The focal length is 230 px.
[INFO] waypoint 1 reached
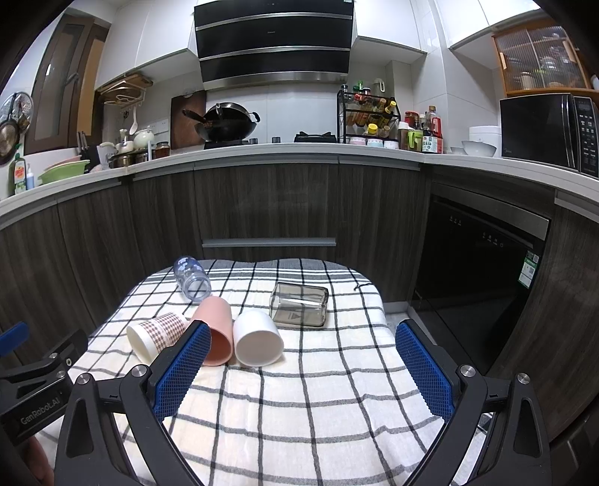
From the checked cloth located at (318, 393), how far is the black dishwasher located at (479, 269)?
60.6 centimetres.
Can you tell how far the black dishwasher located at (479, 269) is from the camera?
54.5 centimetres.
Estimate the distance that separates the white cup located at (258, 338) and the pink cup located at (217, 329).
5.5 centimetres.
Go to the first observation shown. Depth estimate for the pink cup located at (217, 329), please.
27.3 centimetres.
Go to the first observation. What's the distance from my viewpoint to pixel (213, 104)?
115.3 centimetres.
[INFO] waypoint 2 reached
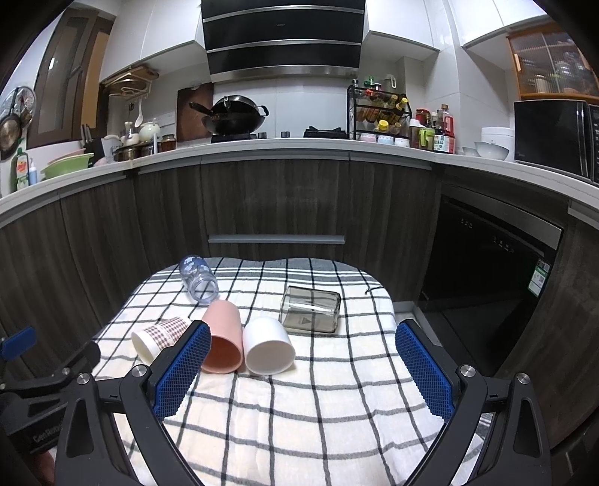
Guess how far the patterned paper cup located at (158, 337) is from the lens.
25.5 centimetres.
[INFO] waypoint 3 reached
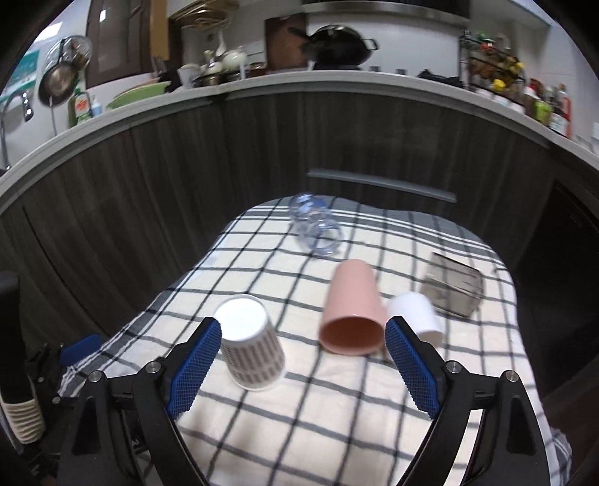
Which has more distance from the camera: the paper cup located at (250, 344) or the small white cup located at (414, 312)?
The small white cup.
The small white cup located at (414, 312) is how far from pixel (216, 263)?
31.1 centimetres.
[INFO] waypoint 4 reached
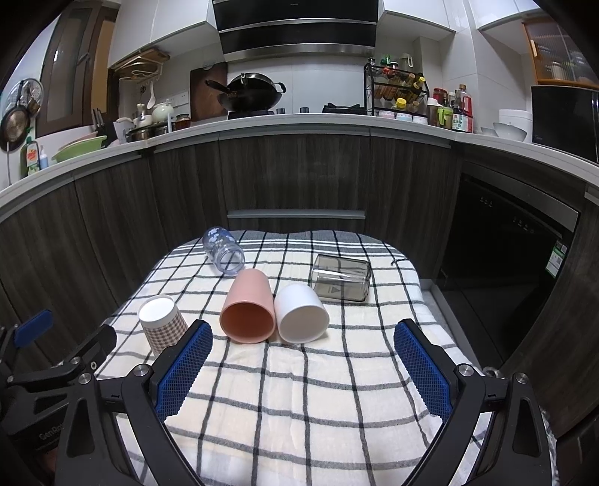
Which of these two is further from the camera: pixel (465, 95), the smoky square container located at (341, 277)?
Pixel (465, 95).
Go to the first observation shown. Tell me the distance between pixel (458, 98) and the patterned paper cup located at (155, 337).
138.5 centimetres.
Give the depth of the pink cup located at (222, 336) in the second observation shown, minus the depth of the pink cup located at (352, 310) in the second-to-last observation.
5.1 centimetres.
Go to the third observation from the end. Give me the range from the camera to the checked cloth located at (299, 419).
22.2 centimetres.
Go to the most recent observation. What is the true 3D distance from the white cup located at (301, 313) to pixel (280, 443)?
15.6 centimetres.
